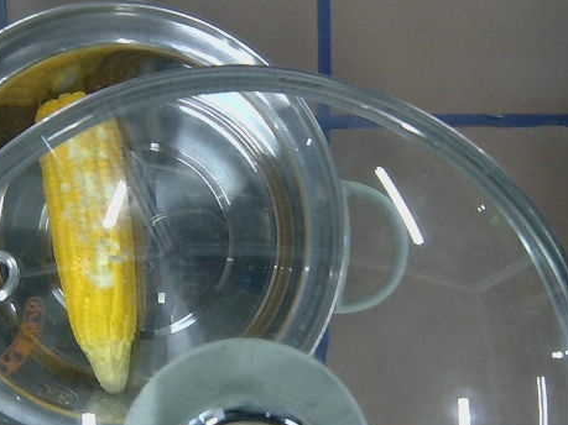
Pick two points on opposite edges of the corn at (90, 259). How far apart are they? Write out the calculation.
True span: about 4.5 cm
Edges: (57, 264), (134, 254)
Apparent span = sqrt((134 - 57)^2 + (264 - 254)^2) = 78 px
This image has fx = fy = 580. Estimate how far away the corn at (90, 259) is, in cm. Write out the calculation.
Depth = focal length * true span / apparent span = 580 * 4.5 / 78 = 33.5 cm
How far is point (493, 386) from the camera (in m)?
0.422
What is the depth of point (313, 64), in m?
0.419
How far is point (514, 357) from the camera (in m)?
0.422
